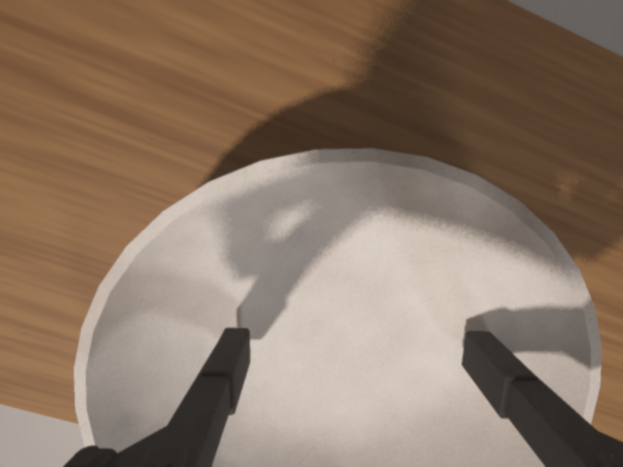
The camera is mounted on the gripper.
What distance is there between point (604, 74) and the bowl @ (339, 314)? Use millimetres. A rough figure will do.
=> ~122 mm
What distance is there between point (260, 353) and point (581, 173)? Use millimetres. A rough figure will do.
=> ~135 mm
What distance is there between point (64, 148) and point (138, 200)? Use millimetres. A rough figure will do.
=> ~28 mm
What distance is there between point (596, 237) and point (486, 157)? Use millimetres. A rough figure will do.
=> ~55 mm
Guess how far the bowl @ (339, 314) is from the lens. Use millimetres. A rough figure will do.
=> ~120 mm
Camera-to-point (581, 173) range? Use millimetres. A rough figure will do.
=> ~114 mm
